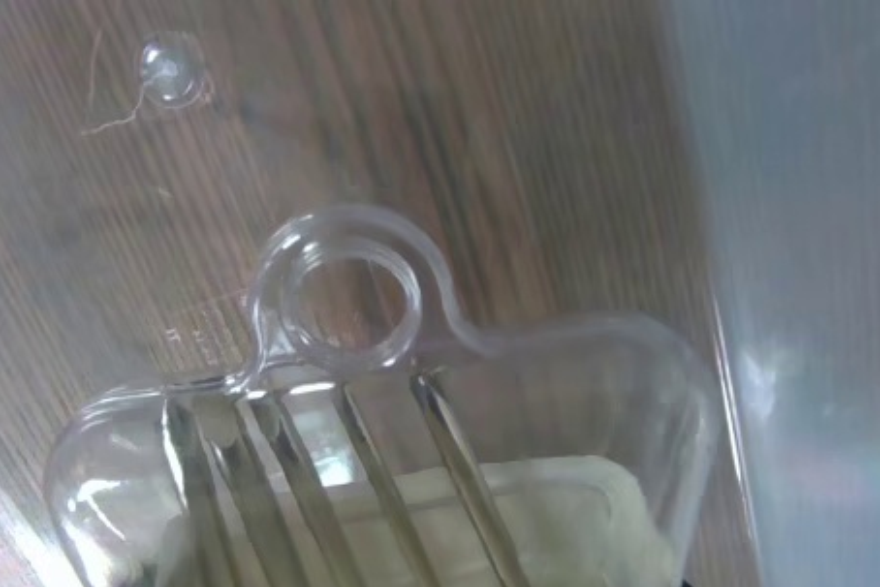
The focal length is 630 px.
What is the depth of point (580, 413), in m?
0.14
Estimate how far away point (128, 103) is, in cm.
11.5
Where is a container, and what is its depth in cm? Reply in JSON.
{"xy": [582, 396], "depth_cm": 13.7}
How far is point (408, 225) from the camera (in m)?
0.12
